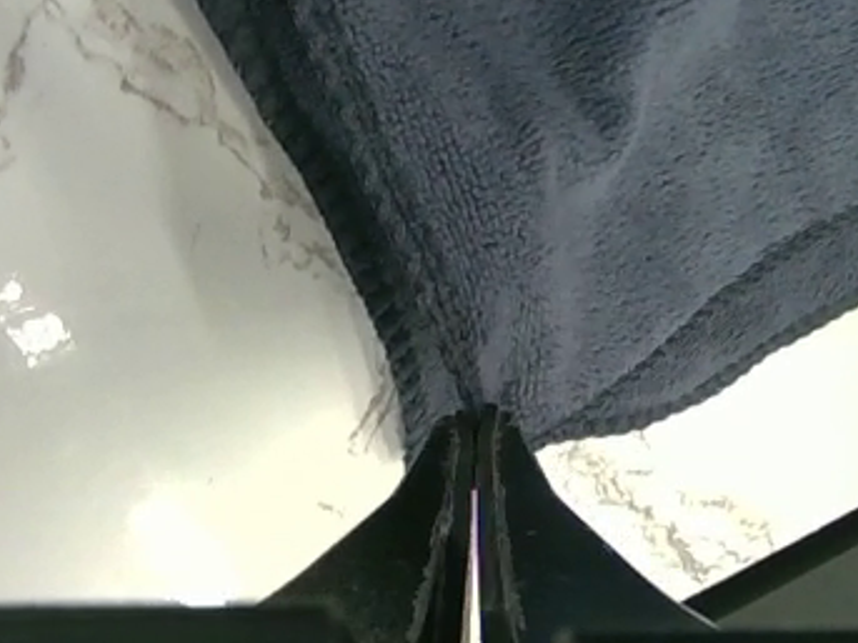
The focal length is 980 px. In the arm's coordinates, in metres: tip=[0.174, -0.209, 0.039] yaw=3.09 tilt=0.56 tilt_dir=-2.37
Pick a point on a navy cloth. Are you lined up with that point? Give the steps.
Navy cloth: at (651, 28)
Going straight down, the gripper lands at: (413, 354)
Error right in the picture: about 0.036 m
Error up in the picture: about 0.055 m
Picture right, in the arm's axes = (cos(yaw), sin(yaw)) = (cos(3.09), sin(3.09)) = (-0.999, 0.052)
Picture up, in the arm's axes = (-sin(yaw), cos(yaw)) = (-0.052, -0.999)
Move = error right * picture right + error up * picture up = 0.036 * (-0.999, 0.052) + 0.055 * (-0.052, -0.999) = (-0.039, -0.053) m
Goal = tip + move = (0.174, -0.209) + (-0.039, -0.053) = (0.135, -0.262) m
Length of the move = sqrt((-0.039)^2 + (-0.053)^2) = 0.066 m
Lined up (within 0.02 m)? 0.066 >= 0.02, so no
